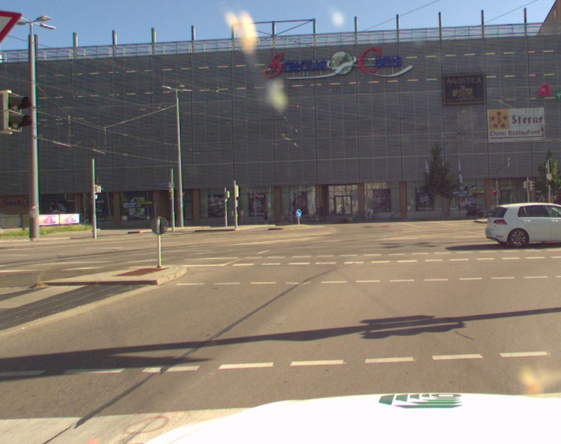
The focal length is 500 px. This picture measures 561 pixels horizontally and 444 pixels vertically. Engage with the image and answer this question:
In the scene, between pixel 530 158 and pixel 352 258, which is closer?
pixel 352 258

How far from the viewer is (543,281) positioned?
348 inches

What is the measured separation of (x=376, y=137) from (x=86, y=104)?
38.1 meters

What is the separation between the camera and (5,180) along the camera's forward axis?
3032 inches

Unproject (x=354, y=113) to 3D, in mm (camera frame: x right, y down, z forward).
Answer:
(9398, -13361, 62429)

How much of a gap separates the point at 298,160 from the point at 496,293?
57.6 meters

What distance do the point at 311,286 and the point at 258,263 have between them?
4.07 meters

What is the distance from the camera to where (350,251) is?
51.7 ft

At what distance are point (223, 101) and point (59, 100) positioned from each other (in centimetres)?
2223

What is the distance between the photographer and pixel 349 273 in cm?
1125

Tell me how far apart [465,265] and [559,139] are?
53.3 m

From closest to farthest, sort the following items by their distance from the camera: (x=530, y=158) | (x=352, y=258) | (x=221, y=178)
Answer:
(x=352, y=258)
(x=530, y=158)
(x=221, y=178)

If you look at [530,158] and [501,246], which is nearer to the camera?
[501,246]

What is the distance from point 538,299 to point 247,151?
60922 mm

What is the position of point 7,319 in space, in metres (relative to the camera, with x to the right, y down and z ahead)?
(-3.56, 1.29, 8.21)

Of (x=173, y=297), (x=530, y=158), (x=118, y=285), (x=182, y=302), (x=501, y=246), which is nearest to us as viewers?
(x=182, y=302)

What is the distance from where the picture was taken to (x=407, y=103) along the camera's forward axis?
198 ft

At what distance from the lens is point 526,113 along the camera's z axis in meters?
55.7

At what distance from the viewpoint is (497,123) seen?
56.8 metres

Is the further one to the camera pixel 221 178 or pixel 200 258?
pixel 221 178

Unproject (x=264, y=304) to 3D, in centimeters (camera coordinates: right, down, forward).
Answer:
(-16, 125, 816)

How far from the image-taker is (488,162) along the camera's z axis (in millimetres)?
57491

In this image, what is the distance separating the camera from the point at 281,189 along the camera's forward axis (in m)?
66.4
